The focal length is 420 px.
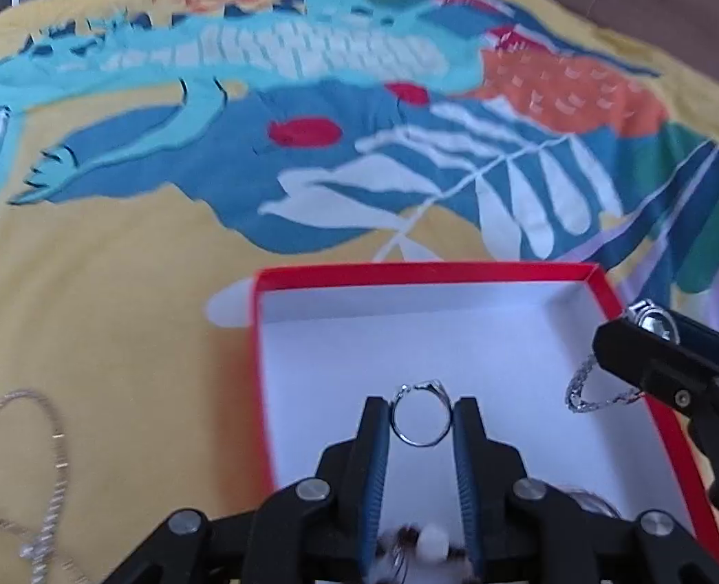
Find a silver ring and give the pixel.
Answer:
(420,415)

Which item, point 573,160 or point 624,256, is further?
point 573,160

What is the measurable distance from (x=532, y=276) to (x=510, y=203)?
0.106 meters

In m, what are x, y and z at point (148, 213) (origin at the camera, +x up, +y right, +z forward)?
(0.050, -0.138, 0.248)

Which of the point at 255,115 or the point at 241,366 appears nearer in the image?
the point at 241,366

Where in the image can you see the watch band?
[593,393]

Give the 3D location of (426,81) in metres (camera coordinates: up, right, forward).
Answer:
(0.248, 0.072, 0.449)

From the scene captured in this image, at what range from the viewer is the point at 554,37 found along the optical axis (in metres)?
0.533

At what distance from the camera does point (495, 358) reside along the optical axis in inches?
8.99

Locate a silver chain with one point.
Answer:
(25, 488)

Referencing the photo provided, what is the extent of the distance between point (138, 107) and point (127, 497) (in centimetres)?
33.0

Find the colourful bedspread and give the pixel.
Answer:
(152, 317)

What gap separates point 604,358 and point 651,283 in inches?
8.13

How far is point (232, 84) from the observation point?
374 mm

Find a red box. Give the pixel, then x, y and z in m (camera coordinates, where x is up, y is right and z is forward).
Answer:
[682, 455], at (-0.090, 0.172, 0.167)

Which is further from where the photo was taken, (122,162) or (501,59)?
(501,59)

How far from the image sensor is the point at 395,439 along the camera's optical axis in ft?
0.631

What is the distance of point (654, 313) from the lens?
0.120 metres

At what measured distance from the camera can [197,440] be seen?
0.567ft

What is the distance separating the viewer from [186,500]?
15.6 centimetres

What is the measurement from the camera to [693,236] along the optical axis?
307mm

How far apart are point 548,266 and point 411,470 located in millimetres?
140
